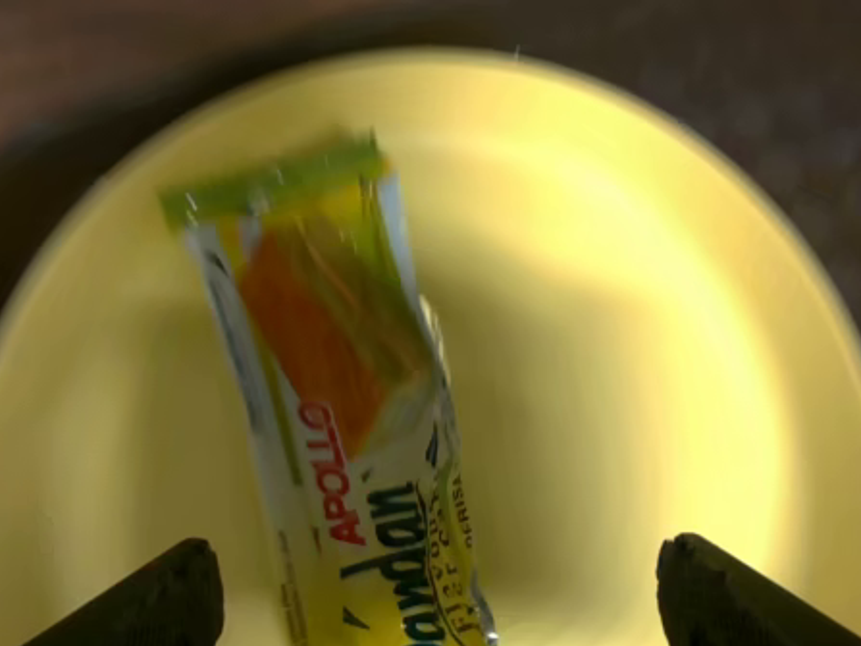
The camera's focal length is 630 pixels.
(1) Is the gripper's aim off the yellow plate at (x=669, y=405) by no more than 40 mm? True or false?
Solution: false
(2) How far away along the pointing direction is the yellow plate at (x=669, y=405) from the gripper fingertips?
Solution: 58 mm
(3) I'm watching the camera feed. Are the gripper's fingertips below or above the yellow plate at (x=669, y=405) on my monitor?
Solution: below
